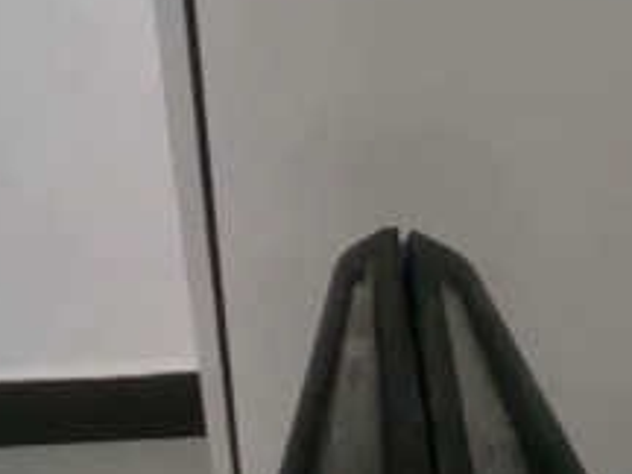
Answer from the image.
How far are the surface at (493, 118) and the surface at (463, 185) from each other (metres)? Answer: My estimate is 0.026 metres.
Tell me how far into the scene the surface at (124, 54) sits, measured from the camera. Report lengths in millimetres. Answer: 581 millimetres from the camera.
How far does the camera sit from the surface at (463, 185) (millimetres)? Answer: Estimated at 325 millimetres.
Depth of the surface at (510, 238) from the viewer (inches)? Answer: 13.4 inches, roughly.
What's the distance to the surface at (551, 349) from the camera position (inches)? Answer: It's 14.9 inches away.
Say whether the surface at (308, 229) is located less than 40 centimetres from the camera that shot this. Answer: yes
